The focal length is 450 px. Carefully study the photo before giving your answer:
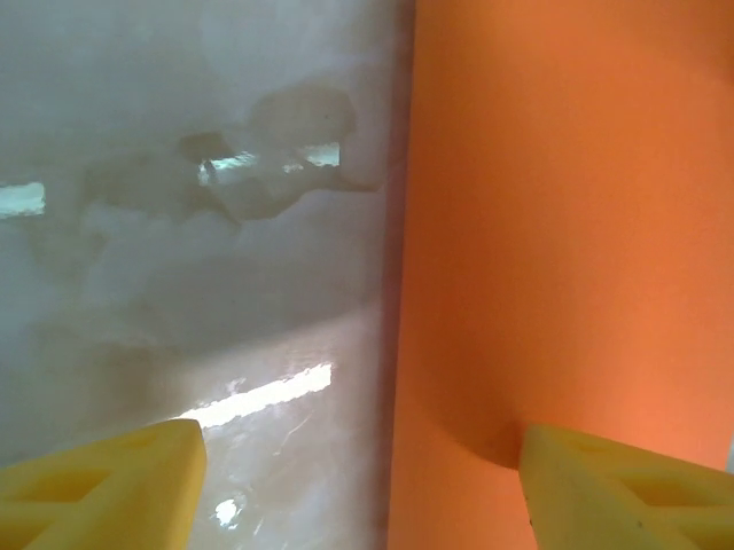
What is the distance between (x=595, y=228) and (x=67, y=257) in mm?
107

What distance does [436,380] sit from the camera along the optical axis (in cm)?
11.2

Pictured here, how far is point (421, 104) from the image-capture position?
0.344 feet

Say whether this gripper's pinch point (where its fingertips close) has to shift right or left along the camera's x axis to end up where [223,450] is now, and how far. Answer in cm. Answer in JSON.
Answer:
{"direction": "left", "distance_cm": 3.5}

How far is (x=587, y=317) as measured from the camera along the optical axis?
0.098 meters

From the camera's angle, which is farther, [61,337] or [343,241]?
[343,241]

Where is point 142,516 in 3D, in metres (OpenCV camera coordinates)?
(-0.034, 0.037, 0.070)

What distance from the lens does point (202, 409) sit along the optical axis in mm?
107

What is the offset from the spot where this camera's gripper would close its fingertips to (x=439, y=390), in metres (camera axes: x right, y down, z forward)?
(0.019, -0.007, 0.017)

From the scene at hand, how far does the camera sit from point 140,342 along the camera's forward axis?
0.319ft

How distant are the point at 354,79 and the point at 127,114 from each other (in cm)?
4.9

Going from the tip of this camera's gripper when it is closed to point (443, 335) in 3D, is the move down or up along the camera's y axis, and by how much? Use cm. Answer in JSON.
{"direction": "up", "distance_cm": 2.1}

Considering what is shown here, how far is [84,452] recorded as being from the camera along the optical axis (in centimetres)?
7.5

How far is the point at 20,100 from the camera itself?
0.257ft

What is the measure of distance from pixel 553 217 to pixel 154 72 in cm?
8.5

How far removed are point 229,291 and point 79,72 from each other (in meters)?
0.051

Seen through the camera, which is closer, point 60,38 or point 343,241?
point 60,38

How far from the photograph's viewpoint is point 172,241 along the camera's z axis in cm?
9.5

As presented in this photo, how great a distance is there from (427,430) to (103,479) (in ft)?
0.241

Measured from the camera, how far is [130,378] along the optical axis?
9.8cm

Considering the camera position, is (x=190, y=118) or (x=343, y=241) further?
(x=343, y=241)

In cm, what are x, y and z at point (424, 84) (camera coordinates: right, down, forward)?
(1.5, -4.5, 10.3)

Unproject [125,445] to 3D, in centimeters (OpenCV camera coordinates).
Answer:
(-4.1, 2.9, 7.8)

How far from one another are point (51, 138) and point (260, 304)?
53 mm

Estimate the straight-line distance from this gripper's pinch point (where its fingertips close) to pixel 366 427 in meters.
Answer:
0.038
